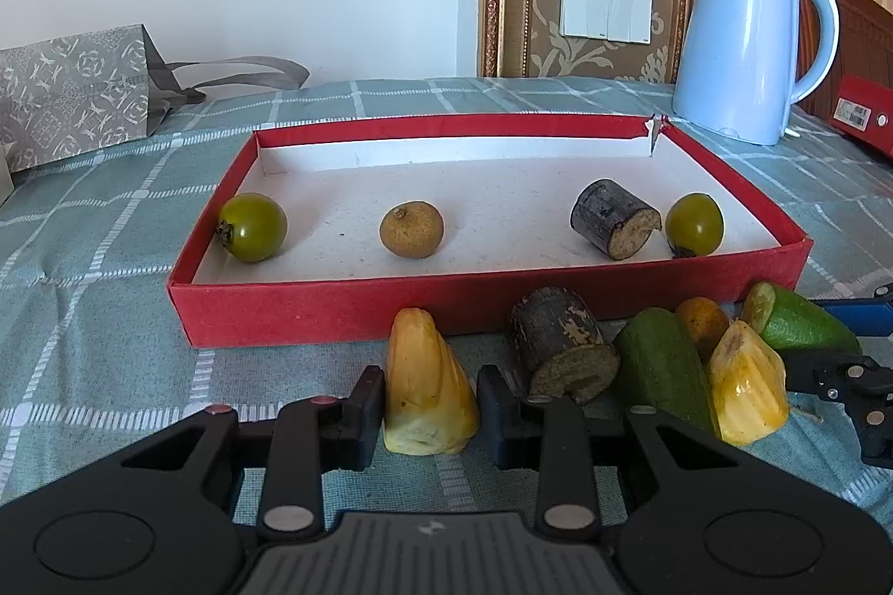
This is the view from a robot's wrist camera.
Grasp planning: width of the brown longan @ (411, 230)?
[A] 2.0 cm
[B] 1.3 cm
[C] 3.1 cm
[C] 3.1 cm
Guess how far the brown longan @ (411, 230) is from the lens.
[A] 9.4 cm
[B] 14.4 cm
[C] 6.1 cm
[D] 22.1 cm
[D] 22.1 cm
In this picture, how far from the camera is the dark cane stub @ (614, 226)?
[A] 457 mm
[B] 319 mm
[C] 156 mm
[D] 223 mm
[D] 223 mm
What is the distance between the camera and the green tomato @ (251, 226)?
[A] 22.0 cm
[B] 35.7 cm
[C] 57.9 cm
[A] 22.0 cm
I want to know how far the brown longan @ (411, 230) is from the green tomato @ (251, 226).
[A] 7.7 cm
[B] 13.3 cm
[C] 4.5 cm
[A] 7.7 cm
